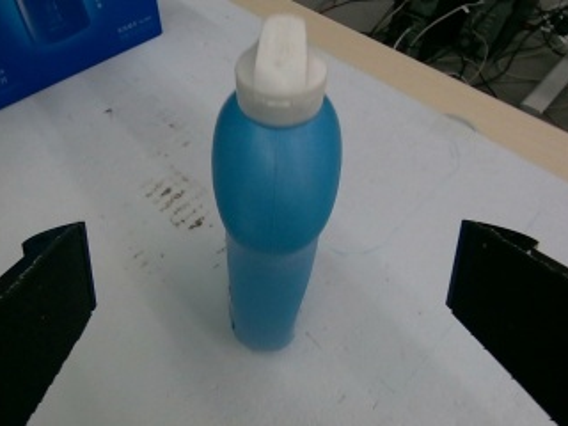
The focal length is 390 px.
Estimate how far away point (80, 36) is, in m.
0.43
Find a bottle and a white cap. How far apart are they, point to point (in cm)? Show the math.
Bottle: pixel (277, 137), depth ≈ 13.8 cm
White cap: pixel (279, 71), depth ≈ 12.8 cm
Difference across the image ≈ 2.0 cm
Depth difference = 13.8 - 12.8 = 1.0 cm
Distance = √(difference across the image² + depth difference²) = √(2.0² + 1.0²) = 2.2 cm
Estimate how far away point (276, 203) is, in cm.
14.7
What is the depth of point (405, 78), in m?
0.45
